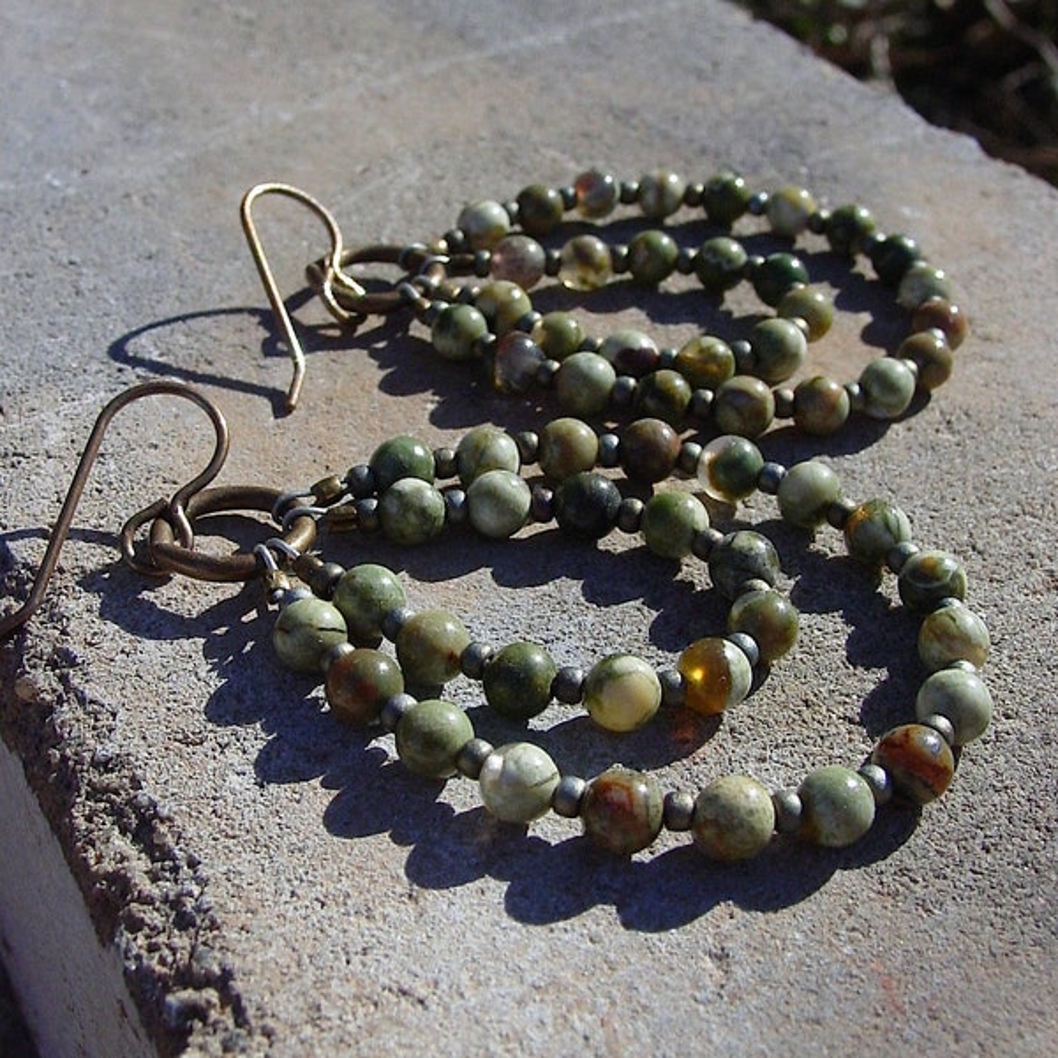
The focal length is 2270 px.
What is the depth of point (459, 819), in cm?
12.4
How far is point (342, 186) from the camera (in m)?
0.174
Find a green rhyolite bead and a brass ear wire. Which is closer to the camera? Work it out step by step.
Green rhyolite bead: pixel (623, 810), depth ~ 12.0 cm
Brass ear wire: pixel (325, 281), depth ~ 15.8 cm
Compare the depths: 12.0 < 15.8
Closer to the camera: green rhyolite bead
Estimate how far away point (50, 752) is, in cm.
12.9
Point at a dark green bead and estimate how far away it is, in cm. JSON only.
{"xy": [519, 681], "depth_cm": 12.7}
